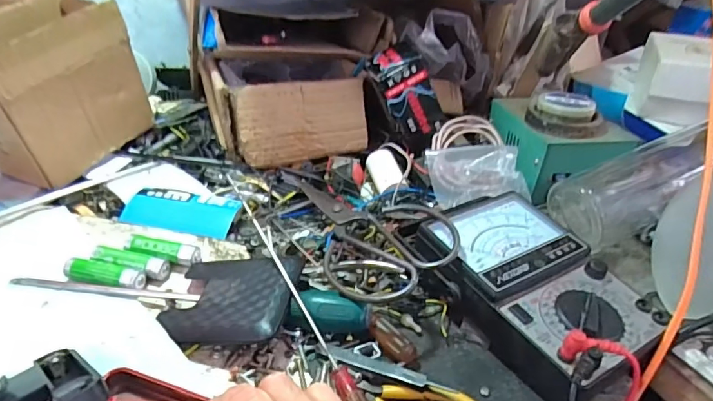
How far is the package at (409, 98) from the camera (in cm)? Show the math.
Endpoints: (408, 43), (408, 150)
Physical size: about 11.6 cm
Size in pixels = 150 - 43 = 107 px
Focal length: about 490 px
Depth = focal length * physical size / size in pixels = 490 * 11.6 / 107 = 53.1 cm
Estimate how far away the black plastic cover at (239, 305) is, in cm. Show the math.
Endpoints: (157, 315), (289, 305)
Physical size: about 9.9 cm
Size in pixels = sqrt((289 - 157)^2 + (315 - 305)^2) = 132 px
Depth = focal length * physical size / size in pixels = 490 * 9.9 / 132 = 36.8 cm
